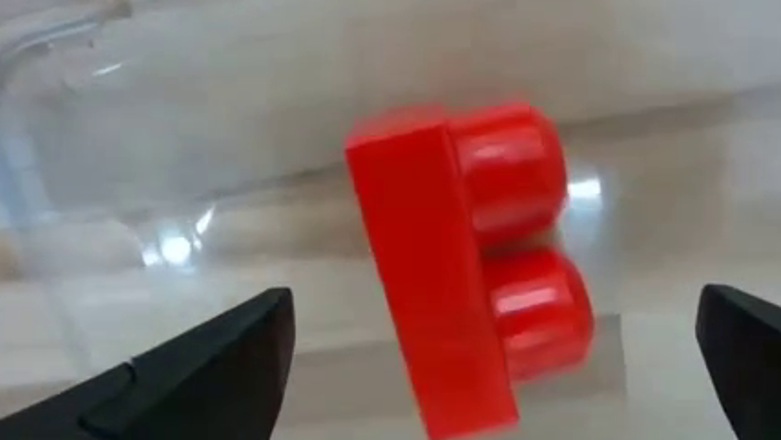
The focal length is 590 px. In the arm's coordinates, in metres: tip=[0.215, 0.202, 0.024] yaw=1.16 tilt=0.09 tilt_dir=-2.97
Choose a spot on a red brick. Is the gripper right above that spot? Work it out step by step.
Red brick: pixel (469, 265)
Going straight down, the gripper lands at: (500, 306)
Offset right in the image ≈ -0.005 m
Offset up in the image ≈ 0.010 m
Image right, in the arm's axes = (cos(yaw), sin(yaw)) = (cos(1.16), sin(1.16)) = (0.399, 0.917)
Image up, in the arm's axes = (-sin(yaw), cos(yaw)) = (-0.917, 0.399)
Move = offset right · image right + offset up · image up = -0.005 · (0.399, 0.917) + 0.010 · (-0.917, 0.399) = (-0.011, -0.001) m
Target = tip + move = (0.215, 0.202) + (-0.011, -0.001) = (0.204, 0.201) m
Length of the move = √((-0.011)² + (-0.001)²) = 0.011 m
Lined up (within 0.02 m)? 0.011 < 0.02, so yes
